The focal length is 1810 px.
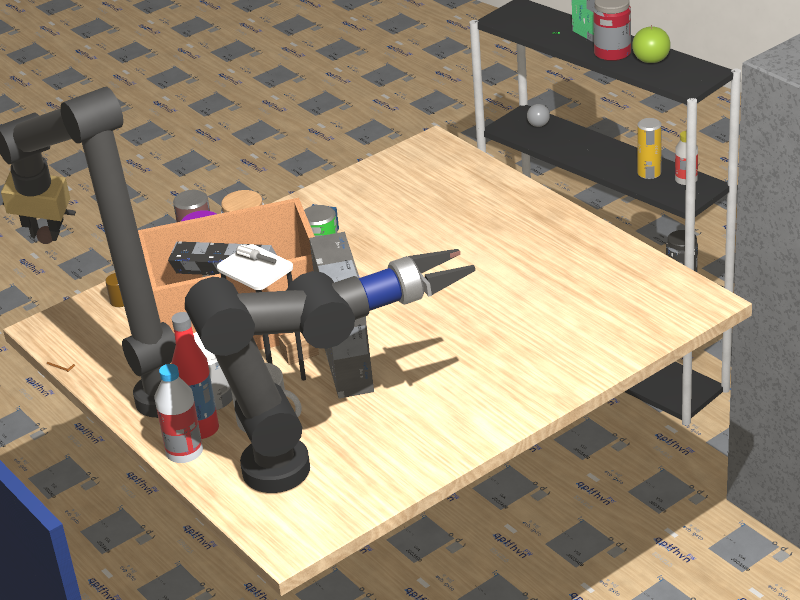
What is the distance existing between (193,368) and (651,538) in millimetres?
1439

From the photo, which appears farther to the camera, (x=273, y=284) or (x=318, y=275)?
(x=273, y=284)

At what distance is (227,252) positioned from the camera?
3175 mm

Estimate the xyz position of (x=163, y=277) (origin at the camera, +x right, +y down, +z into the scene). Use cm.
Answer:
(-43.1, -4.1, 329.6)

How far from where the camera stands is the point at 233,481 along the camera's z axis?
9.590ft

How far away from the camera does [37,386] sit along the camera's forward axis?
4610 millimetres

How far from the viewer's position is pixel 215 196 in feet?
17.344

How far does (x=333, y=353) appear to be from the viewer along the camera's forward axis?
3.018 m

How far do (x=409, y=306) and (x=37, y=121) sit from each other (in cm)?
75.1

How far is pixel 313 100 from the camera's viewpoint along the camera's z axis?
224.62 inches

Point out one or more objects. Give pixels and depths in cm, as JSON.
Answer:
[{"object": "screwdriver", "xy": [252, 254], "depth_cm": 299.0}]

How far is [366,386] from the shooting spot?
10.077ft

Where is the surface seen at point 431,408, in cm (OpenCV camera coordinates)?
(5.3, 18.2, 303.5)

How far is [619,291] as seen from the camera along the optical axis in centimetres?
326.3

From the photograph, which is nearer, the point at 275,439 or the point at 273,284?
the point at 275,439

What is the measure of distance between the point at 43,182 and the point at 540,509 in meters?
1.486

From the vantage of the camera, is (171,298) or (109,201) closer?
(109,201)

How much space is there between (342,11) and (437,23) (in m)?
0.353
